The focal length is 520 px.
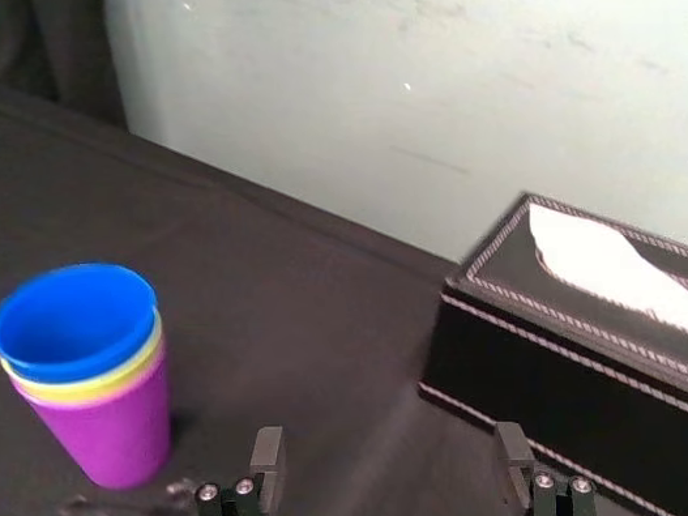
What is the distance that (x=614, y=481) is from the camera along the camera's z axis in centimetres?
26.4

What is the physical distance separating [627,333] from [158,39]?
2.990ft

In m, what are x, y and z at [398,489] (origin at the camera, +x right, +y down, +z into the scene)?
(0.030, 0.126, 0.272)

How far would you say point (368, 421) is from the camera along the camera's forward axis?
1.008 feet

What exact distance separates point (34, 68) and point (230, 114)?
1.037 feet

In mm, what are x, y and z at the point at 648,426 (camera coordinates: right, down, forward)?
(144, 80, 235)

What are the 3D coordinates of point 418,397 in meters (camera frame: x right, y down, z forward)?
(0.048, 0.090, 0.324)

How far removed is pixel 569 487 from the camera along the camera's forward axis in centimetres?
14.5

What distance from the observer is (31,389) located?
206 mm

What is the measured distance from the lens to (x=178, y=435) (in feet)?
0.956

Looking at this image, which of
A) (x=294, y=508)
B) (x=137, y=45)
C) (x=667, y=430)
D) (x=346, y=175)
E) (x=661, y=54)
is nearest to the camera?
(x=667, y=430)

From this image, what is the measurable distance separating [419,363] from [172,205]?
0.283m

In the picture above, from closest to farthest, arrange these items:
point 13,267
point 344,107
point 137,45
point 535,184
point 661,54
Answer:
point 13,267
point 661,54
point 535,184
point 344,107
point 137,45

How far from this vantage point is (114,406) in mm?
216

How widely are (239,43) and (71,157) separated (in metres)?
0.365

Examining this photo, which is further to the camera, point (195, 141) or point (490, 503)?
point (195, 141)

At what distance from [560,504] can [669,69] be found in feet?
1.678

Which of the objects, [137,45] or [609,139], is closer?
[609,139]

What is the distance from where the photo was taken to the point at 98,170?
0.534 m

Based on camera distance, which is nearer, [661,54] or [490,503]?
[490,503]

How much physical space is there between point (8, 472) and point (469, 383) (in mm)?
254

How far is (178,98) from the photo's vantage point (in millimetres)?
956

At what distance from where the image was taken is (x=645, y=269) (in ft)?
0.859
